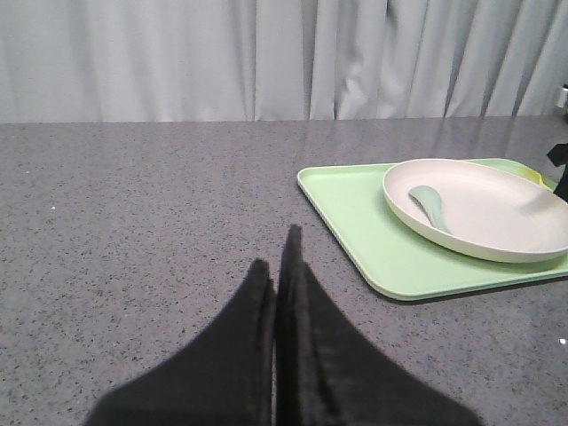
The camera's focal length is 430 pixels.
Looking at the spot at [19, 390] and the spot at [12, 311], what sits nearer the lens is the spot at [19, 390].
Between the spot at [476, 350] and the spot at [124, 98], the nearer to the camera turns out to be the spot at [476, 350].
Measured from the camera, the spot at [236, 30] is 0.728 m away.
Of the spot at [263, 150] and the spot at [511, 407], the lower depth value goes to the spot at [511, 407].
A straight line from the spot at [263, 150] to the spot at [124, 98] would be 0.253 m long.
